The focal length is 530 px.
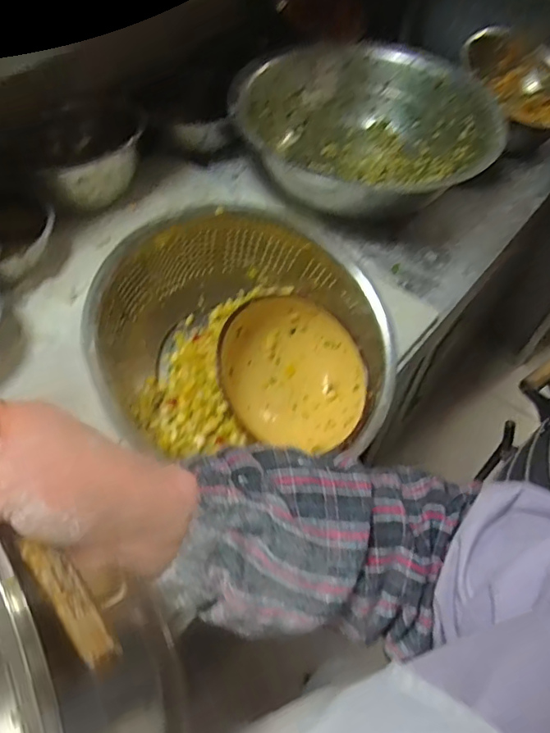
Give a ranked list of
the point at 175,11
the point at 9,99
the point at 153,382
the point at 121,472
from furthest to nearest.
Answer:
the point at 175,11 > the point at 9,99 > the point at 153,382 > the point at 121,472

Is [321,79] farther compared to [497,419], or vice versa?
[497,419]

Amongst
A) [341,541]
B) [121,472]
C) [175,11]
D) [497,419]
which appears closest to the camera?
[121,472]

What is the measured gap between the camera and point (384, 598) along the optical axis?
0.937 feet

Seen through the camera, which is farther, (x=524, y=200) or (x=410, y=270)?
(x=524, y=200)

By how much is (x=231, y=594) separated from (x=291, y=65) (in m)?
1.036

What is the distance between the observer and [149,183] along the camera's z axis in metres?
0.984

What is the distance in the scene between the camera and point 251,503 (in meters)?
0.256

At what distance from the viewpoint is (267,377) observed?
24.14 inches

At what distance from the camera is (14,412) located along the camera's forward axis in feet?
0.826

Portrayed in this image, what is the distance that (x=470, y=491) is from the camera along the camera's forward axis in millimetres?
313

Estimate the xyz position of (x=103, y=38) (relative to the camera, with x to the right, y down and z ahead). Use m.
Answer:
(-0.297, -0.565, 0.908)

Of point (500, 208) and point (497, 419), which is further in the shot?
point (497, 419)

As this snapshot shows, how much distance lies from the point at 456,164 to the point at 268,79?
1.277 feet

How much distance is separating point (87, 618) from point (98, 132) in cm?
94.7

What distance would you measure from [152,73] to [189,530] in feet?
3.261

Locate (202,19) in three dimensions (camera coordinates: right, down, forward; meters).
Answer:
(-0.138, -0.661, 1.001)

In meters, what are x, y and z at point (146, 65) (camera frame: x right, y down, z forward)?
(-0.238, -0.559, 0.976)

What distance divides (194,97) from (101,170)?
0.328 metres

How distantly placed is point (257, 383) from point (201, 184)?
548mm

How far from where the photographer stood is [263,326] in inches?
23.82

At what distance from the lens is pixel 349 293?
2.165 feet
